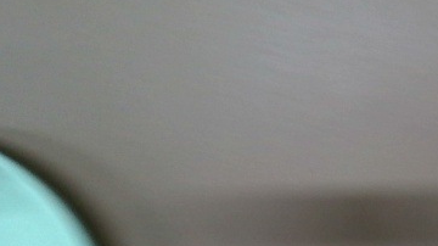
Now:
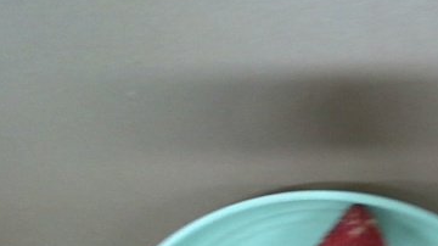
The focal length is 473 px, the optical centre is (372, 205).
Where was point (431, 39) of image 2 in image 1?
[3, 16]
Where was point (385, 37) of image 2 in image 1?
out of view
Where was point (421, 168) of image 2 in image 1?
[12, 120]
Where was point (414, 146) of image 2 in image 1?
[3, 102]
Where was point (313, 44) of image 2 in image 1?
out of view
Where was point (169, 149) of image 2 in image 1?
out of view
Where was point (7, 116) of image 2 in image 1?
out of view
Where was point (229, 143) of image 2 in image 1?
out of view
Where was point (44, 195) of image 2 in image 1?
out of view
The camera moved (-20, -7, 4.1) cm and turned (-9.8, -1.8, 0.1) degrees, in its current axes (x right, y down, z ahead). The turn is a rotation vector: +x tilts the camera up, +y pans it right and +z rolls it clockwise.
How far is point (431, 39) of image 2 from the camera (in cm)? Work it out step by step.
Same point in image 1: (3, 16)
Lens distortion: too large to triangulate
Depth by eye ≈ 18.0 cm
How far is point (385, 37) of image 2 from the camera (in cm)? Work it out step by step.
Same point in image 1: out of view, so can't triangulate
Depth by eye ≈ 18.0 cm
